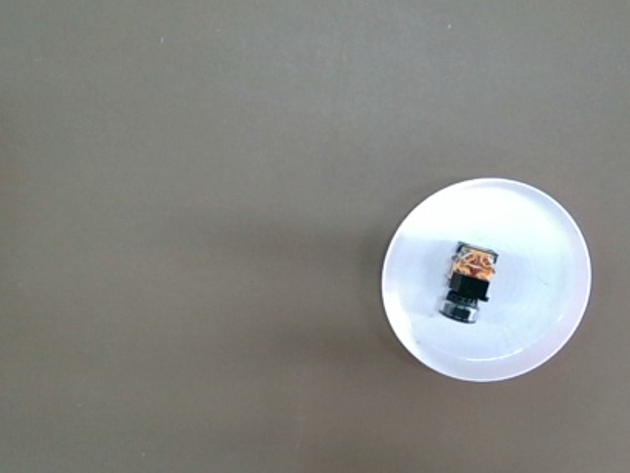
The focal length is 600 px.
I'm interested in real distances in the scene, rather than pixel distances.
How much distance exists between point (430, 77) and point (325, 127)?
0.099m

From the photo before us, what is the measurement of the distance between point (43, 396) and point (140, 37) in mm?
351

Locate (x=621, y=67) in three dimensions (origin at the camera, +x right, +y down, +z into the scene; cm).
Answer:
(26.0, -14.4, 49.2)

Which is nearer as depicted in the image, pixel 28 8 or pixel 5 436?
pixel 28 8

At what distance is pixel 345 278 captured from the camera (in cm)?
54.8

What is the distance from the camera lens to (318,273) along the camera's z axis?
550 millimetres

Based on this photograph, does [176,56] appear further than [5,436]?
No

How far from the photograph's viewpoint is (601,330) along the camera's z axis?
0.527 metres

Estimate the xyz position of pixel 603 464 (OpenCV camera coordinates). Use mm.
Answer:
(286, 226, 547)

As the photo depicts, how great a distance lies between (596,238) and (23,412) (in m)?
0.575

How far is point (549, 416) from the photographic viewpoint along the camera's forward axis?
0.546m

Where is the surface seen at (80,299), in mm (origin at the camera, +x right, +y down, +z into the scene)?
(-217, 61, 580)

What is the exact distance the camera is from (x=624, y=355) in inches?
20.79

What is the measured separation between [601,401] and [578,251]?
156mm

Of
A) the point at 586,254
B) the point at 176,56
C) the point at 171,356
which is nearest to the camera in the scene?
the point at 586,254

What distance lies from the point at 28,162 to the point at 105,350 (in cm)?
18.3

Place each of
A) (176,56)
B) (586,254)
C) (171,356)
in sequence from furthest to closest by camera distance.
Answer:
(171,356), (176,56), (586,254)

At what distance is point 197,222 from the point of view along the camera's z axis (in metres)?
0.555

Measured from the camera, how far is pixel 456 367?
0.535 m

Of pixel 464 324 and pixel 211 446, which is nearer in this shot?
pixel 464 324

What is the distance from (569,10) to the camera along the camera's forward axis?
0.490 meters

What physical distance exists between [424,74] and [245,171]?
17.6cm

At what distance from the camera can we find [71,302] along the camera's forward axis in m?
0.581
